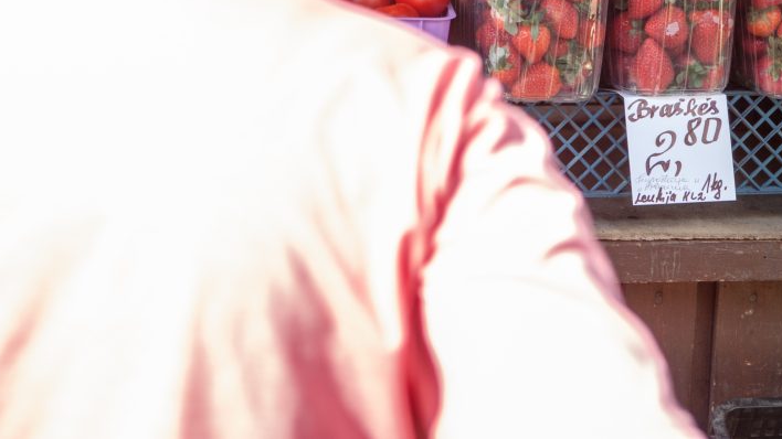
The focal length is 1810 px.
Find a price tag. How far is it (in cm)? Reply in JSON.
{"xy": [679, 149], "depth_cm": 178.0}
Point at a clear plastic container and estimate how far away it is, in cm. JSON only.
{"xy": [535, 32], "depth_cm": 174.6}
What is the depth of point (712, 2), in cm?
177.7
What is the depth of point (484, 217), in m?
1.088
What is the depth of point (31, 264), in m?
1.068
